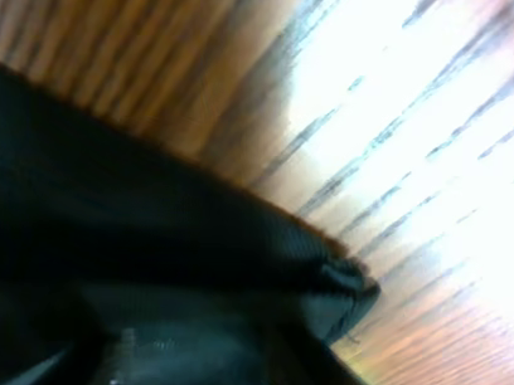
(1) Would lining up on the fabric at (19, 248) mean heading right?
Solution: no
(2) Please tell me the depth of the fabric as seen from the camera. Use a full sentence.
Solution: Along the camera's viewing axis, the fabric is 75 mm out.
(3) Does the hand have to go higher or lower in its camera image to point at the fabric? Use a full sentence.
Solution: Pointing the TCP at the fabric means moving it in the image up.
